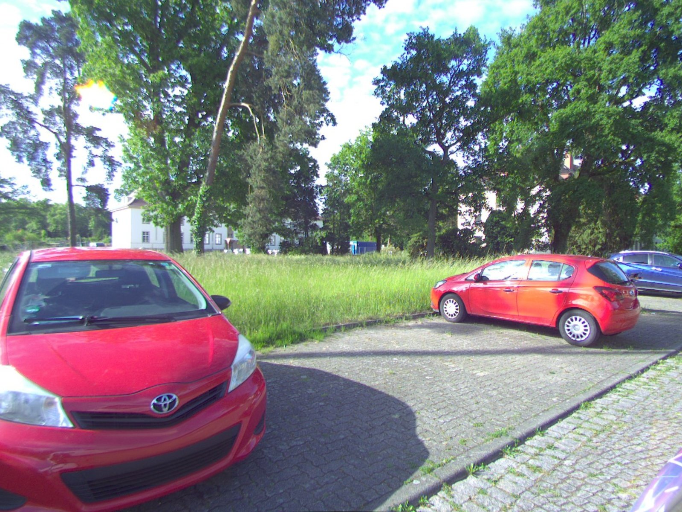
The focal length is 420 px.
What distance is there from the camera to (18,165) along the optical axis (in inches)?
1471

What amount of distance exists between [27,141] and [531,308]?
45624 millimetres

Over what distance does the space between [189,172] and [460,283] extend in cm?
2402

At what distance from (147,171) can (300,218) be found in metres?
27.8

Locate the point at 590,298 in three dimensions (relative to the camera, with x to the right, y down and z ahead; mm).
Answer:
(4112, 665, 6963)

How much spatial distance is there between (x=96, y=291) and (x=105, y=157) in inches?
1565

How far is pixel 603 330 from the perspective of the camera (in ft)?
22.5

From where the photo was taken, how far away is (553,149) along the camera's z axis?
35.9 m

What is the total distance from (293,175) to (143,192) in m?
30.8

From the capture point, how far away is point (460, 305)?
883 cm

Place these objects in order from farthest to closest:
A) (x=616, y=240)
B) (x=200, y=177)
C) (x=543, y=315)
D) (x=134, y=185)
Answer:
(x=616, y=240), (x=200, y=177), (x=134, y=185), (x=543, y=315)

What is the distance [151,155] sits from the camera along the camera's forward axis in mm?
26303

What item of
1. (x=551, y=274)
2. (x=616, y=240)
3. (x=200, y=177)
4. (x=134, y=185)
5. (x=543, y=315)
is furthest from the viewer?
(x=616, y=240)

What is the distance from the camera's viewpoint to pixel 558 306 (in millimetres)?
7328

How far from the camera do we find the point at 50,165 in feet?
127

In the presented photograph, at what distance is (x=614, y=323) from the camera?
266 inches

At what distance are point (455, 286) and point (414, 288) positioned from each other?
1.56 m

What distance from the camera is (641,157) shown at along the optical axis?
33220 mm

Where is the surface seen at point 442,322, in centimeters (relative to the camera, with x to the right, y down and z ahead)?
(211, 133, 879)

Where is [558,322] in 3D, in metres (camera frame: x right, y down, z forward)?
(3.86, 1.13, 7.49)

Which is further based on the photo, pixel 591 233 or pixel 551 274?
pixel 591 233

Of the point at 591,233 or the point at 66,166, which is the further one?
the point at 591,233

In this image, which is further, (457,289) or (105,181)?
(105,181)
